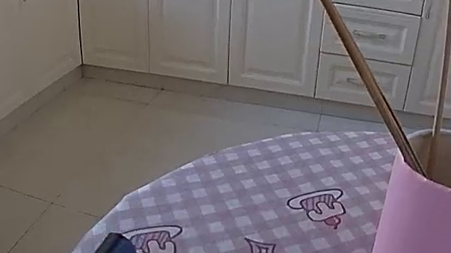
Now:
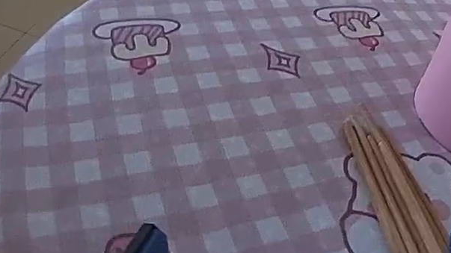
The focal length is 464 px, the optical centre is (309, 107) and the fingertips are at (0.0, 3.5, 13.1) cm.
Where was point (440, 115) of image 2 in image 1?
out of view
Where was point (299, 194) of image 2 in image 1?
out of view
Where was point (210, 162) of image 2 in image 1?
out of view
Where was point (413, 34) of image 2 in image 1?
[372, 206]
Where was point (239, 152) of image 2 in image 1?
out of view
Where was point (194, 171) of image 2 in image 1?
out of view
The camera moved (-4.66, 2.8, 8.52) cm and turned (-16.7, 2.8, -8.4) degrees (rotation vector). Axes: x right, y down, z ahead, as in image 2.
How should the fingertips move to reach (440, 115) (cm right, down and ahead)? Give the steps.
Same point in image 1: out of view, so can't triangulate
Depth ~ 25.7 cm
Right of the camera ~ 7.4 cm
Down from the camera ~ 0.4 cm
From the fingertips = (right, down, depth) - fingertips = (7.4, 0.4, 25.7) - (0.0, 3.5, 13.1) = (7.4, -3.1, 12.6) cm
Between the fingers? no
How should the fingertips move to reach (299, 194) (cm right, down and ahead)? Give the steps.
Same point in image 1: out of view, so can't triangulate
Depth ~ 21.1 cm
Right of the camera = (x - centre x) * depth / focal length = (299 - 309) * 21.1 / 464 = -0.5 cm
Down from the camera = (y - centre y) * depth / focal length = (194 - 107) * 21.1 / 464 = 4.0 cm
From the fingertips = (right, down, depth) - fingertips = (-0.5, 4.0, 21.1) - (0.0, 3.5, 13.1) = (-0.5, 0.5, 8.0) cm
Between the fingers? no
